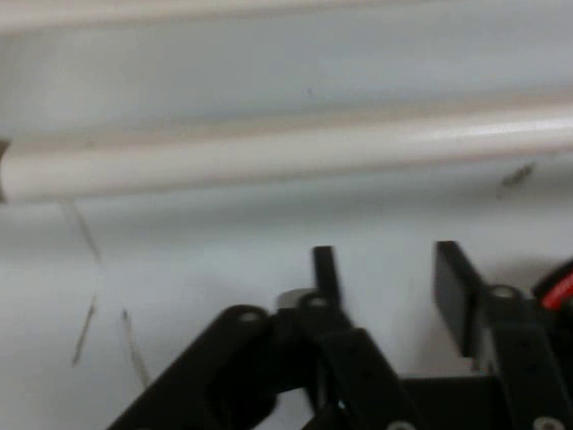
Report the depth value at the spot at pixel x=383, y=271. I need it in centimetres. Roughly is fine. Approx. 26 cm
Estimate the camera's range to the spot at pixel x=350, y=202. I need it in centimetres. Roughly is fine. Approx. 27 cm
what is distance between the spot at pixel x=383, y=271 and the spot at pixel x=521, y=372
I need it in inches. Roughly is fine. Approx. 6 in
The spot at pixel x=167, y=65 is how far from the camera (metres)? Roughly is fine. Approx. 0.29 m
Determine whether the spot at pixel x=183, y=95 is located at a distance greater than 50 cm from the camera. No
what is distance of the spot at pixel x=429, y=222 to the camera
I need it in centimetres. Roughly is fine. Approx. 27 cm
